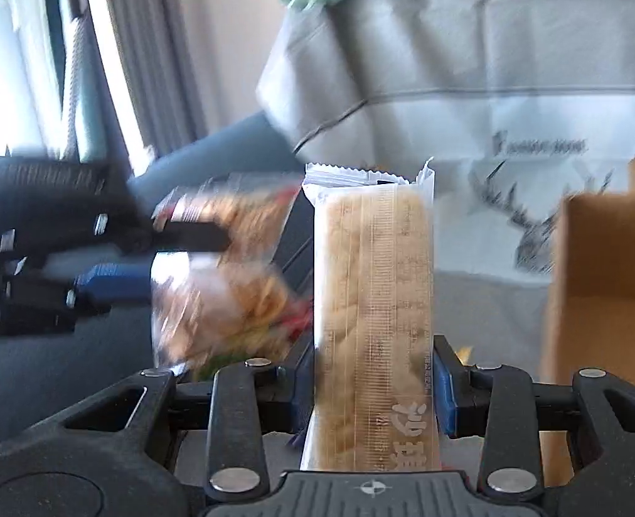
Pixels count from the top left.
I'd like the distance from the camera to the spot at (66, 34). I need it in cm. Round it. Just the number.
69
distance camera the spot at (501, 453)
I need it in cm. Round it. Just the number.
6
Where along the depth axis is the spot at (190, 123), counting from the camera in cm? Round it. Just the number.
104
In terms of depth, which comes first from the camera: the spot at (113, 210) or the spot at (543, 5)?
spot at (113, 210)
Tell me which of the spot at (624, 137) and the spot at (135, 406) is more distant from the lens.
spot at (624, 137)
